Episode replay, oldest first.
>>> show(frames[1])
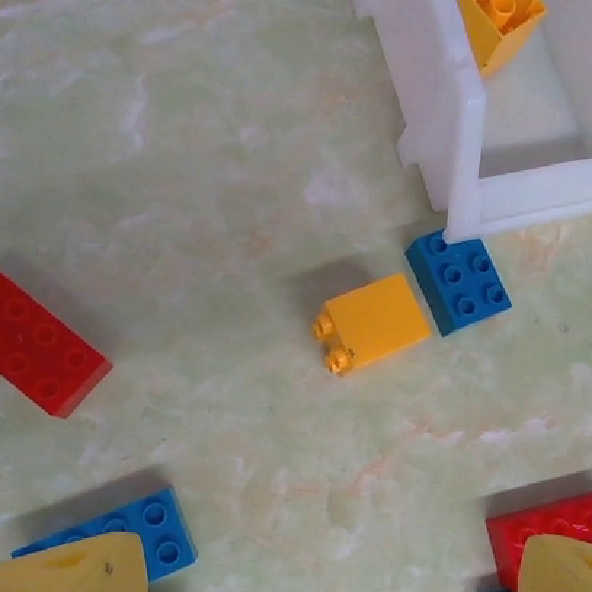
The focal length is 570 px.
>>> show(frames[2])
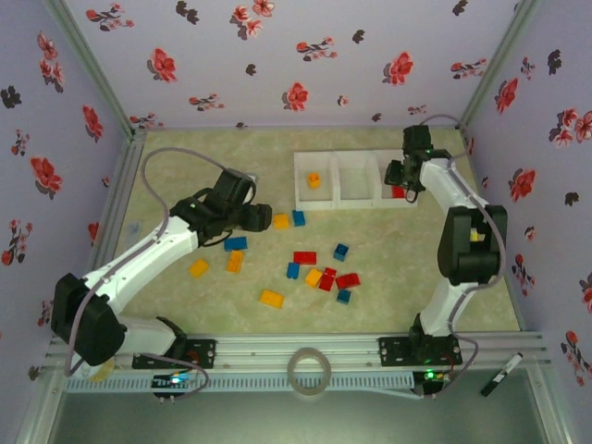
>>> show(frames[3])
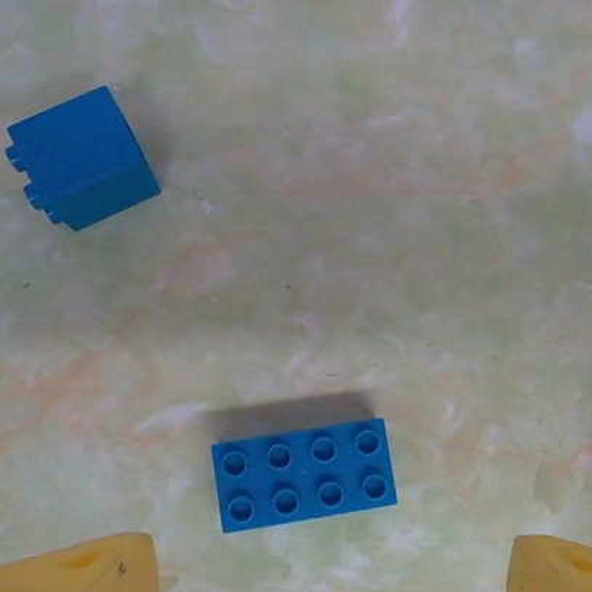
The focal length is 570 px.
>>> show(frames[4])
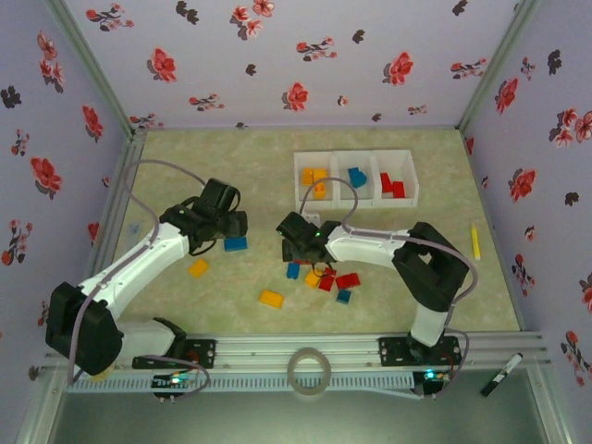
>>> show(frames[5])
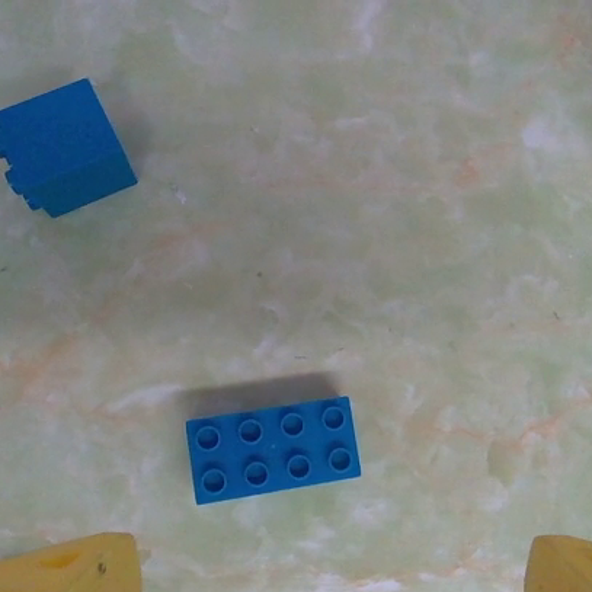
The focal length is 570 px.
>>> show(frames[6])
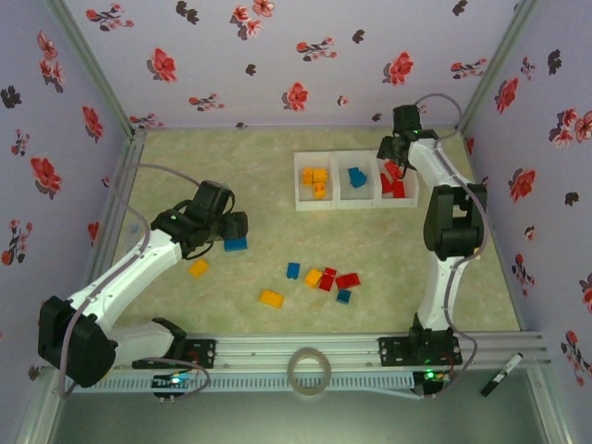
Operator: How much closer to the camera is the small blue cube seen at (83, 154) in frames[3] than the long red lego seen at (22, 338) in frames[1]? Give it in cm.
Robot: 3.2 cm
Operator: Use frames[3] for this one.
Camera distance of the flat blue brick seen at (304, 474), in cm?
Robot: 20.6 cm
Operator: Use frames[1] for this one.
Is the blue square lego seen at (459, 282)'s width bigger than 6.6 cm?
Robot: no
